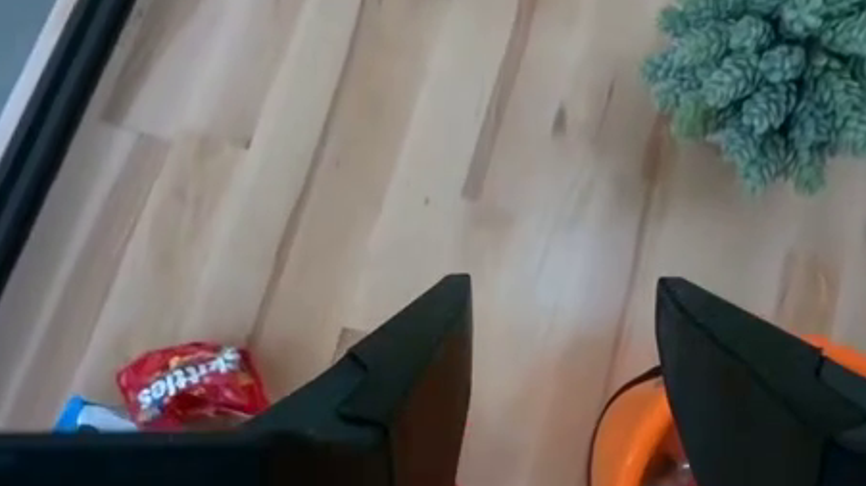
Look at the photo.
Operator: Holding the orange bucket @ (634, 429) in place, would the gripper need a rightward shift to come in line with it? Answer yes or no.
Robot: yes
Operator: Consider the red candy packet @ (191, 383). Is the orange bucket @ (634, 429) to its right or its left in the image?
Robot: right
